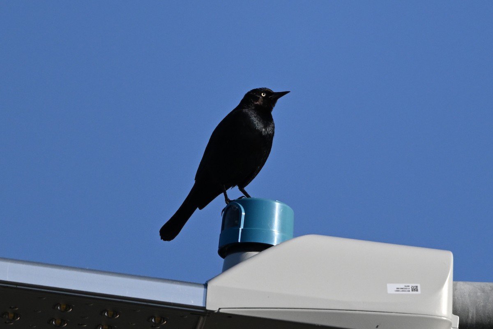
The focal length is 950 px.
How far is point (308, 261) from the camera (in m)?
1.010
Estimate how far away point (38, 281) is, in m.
0.964
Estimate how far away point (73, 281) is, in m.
0.970
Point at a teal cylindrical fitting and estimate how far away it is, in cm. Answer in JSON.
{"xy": [254, 225], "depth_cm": 112.2}
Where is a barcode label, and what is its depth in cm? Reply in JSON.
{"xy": [404, 288], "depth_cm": 100.2}
